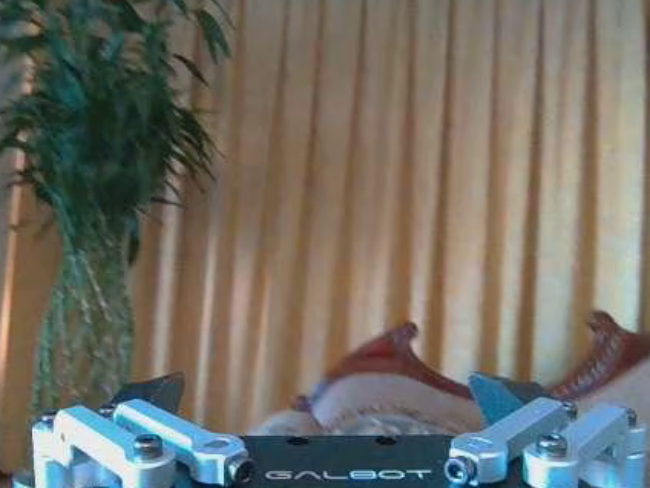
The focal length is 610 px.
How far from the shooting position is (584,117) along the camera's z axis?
2.355 metres

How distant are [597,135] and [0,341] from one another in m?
2.651

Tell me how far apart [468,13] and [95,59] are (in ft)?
4.820

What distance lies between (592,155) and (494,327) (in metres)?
0.755

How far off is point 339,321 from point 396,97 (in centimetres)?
94.3

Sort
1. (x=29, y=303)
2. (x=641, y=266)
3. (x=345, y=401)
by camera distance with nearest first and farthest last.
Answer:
(x=345, y=401), (x=641, y=266), (x=29, y=303)

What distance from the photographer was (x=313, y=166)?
99.09 inches

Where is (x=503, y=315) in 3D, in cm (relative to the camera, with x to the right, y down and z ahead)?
(68.7, 27.4, 235.4)

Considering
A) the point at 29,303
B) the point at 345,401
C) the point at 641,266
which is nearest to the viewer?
the point at 345,401

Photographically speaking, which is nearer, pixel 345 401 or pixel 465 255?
pixel 345 401

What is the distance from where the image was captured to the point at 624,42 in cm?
234.0

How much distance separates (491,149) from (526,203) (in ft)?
0.822

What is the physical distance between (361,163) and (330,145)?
0.496 feet

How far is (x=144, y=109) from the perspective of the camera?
5.650 ft

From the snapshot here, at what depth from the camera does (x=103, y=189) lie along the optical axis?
187.8 centimetres

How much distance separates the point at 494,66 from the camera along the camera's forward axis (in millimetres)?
2423

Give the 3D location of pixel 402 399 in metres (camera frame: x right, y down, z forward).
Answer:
(0.226, 0.456, 1.779)

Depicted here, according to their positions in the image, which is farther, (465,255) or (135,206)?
(465,255)

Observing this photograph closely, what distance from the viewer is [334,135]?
2.511 m

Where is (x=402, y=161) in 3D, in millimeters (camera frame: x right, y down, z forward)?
(312, -332, 2457)

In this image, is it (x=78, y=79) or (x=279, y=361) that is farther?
(x=279, y=361)

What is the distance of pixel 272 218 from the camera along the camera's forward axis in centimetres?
253.4

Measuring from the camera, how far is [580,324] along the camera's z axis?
2263mm
